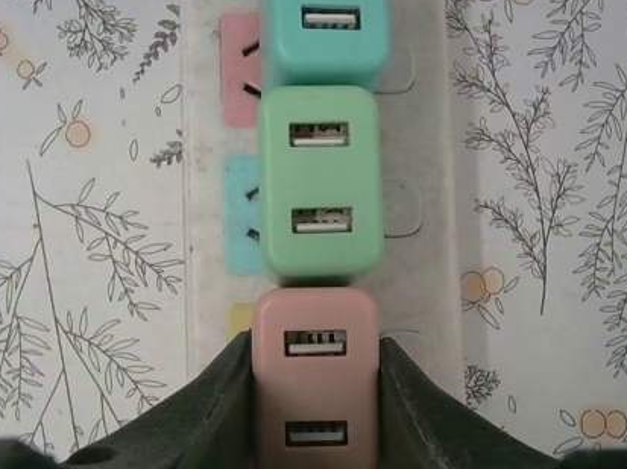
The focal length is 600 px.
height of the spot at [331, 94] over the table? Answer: Its height is 7.7 cm.
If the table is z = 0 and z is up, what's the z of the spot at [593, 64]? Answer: It's 0.0 cm up.
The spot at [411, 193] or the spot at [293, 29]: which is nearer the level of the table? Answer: The spot at [411, 193] is lower.
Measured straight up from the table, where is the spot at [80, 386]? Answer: Its height is 0.0 cm.
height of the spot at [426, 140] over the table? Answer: It's 3.0 cm up.
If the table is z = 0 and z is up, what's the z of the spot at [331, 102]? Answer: It's 7.7 cm up.
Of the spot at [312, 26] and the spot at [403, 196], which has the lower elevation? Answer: It's the spot at [403, 196].
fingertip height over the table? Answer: The drop is 4.7 cm.
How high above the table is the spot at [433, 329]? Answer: Its height is 3.1 cm.
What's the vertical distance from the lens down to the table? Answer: The camera is at 19.7 cm.
